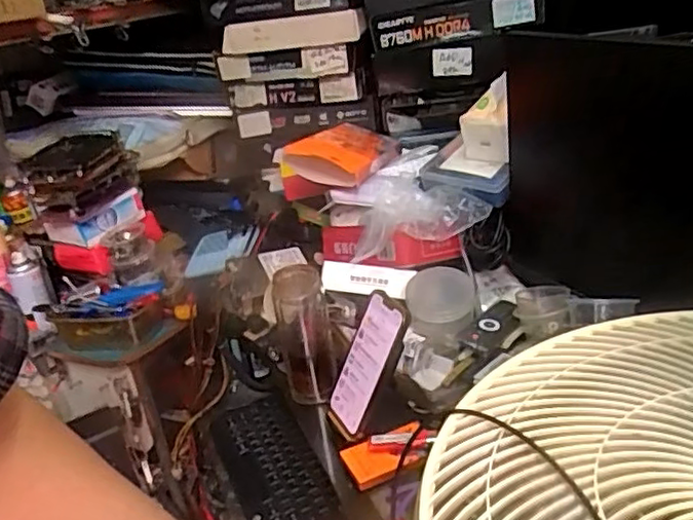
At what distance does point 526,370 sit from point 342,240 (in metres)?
0.518

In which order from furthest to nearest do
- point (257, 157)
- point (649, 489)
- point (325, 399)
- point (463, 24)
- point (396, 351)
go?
point (257, 157)
point (463, 24)
point (325, 399)
point (396, 351)
point (649, 489)

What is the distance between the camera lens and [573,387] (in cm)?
45.1

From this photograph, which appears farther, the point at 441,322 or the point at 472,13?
the point at 472,13

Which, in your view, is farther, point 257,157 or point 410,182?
point 257,157

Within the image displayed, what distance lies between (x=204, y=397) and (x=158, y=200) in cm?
45.0

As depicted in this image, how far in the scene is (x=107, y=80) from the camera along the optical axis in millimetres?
1349

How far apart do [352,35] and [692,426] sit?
851 millimetres

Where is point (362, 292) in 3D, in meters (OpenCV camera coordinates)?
(0.022, 0.044, 0.899)

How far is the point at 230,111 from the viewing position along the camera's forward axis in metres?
1.277

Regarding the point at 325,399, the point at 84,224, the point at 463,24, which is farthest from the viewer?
the point at 84,224

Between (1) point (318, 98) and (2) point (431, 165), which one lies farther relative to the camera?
(1) point (318, 98)

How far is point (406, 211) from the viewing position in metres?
0.903

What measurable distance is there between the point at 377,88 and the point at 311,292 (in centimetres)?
47.2

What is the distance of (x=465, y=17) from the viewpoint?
1.005 metres

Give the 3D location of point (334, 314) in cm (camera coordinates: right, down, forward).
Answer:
(-1.7, 7.6, 91.2)

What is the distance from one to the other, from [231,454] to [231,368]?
0.602 ft

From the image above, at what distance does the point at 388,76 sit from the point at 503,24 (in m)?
0.205

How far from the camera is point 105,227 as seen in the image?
3.805 feet

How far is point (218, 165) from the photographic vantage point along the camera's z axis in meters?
1.368

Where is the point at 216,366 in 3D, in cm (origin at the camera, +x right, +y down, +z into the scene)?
(-21.6, 17.6, 108.6)

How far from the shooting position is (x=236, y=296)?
39.68 inches

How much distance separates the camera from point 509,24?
1011mm
